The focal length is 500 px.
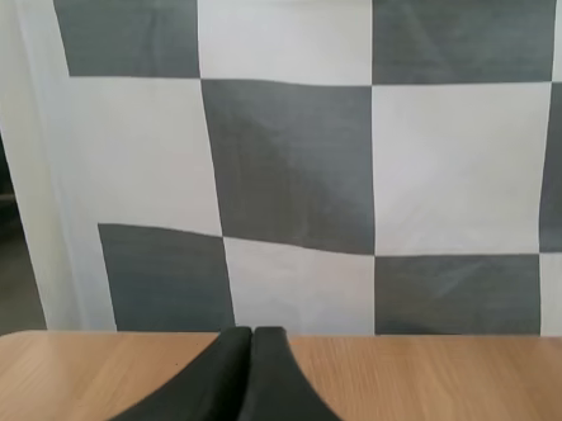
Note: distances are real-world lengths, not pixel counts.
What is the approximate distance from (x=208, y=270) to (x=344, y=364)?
180mm

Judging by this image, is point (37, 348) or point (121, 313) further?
point (121, 313)

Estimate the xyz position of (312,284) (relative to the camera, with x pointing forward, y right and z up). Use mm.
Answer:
(485, 32, -73)

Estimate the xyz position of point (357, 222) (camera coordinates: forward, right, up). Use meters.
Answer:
(0.457, 0.071, -0.011)

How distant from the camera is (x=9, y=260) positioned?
242.2 centimetres

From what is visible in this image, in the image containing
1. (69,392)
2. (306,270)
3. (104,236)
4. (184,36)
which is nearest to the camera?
(69,392)

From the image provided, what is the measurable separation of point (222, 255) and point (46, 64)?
0.261 m

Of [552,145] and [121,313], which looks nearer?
[552,145]

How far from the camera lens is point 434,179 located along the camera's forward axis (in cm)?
44.6

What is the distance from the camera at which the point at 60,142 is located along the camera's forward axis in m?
0.535

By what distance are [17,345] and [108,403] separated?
14.6cm

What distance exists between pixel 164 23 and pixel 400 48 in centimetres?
21.3

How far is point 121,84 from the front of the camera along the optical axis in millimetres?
484

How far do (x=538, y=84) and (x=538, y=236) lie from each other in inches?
5.41

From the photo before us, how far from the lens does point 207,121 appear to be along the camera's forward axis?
1.528 feet

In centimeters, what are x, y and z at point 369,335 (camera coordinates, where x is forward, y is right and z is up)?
(48.0, 8.8, -12.3)

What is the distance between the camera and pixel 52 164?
0.545m

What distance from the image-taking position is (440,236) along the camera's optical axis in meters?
0.451

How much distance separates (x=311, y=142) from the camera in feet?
1.487

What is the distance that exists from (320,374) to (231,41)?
0.302 meters

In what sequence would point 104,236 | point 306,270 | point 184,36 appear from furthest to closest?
point 104,236
point 306,270
point 184,36

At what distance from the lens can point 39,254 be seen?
55.0 centimetres

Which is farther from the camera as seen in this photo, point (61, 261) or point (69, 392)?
point (61, 261)
